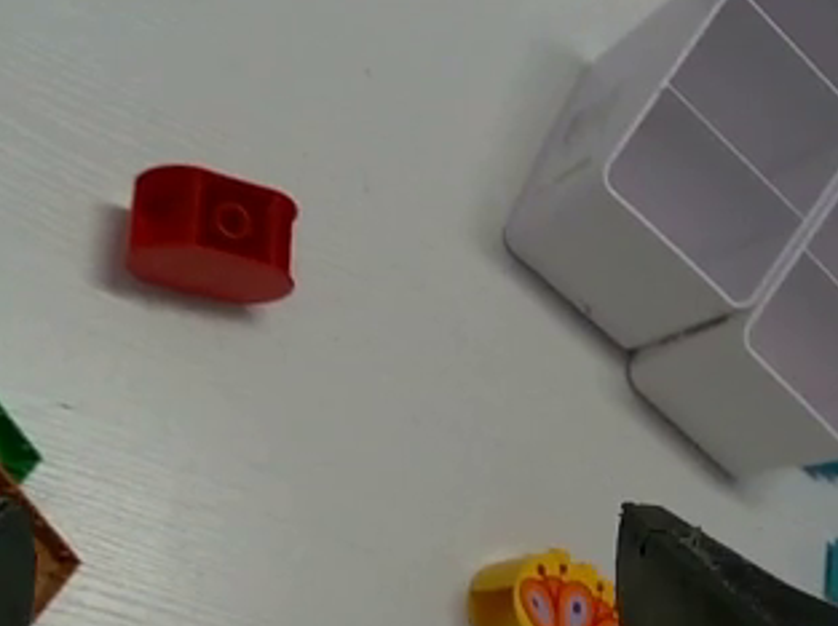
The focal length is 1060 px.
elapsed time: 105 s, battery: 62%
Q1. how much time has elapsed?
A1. 105 seconds have elapsed.

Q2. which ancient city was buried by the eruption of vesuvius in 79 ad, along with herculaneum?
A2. it was pompeii.

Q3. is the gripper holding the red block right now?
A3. no, the red block is just resting on the white surface.

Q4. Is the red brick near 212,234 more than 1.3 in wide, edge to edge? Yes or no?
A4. Yes

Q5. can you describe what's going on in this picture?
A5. a red toy block sits on a white surface, with pale divided containers over on the right. a yellow piece with an orange butterfly-like design is near the bottom, and bits of green, brown and teal things peek in at the edges. dark gripper parts show in the bottom corners.

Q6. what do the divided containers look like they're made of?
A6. pale plastic, it seems

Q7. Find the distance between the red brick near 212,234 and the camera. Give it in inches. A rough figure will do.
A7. 15 in

